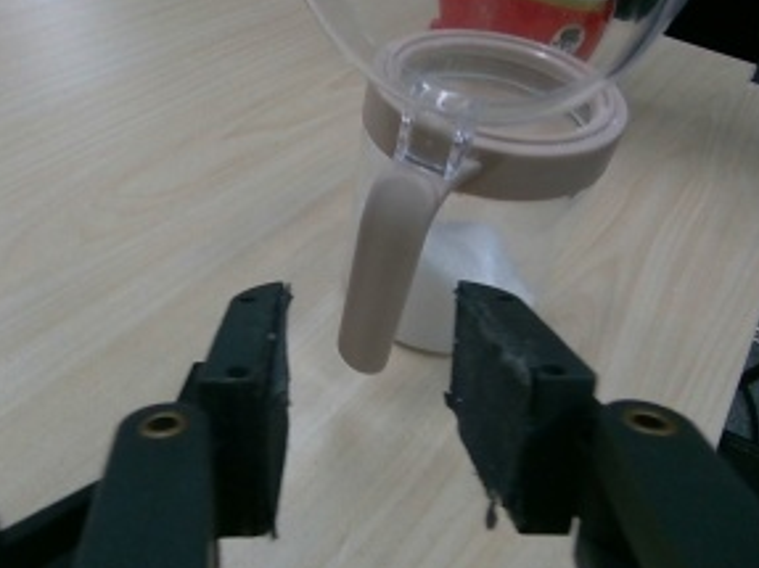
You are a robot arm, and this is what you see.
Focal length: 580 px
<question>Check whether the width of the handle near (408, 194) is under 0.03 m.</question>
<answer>Yes.</answer>
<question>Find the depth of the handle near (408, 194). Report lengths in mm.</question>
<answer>144</answer>
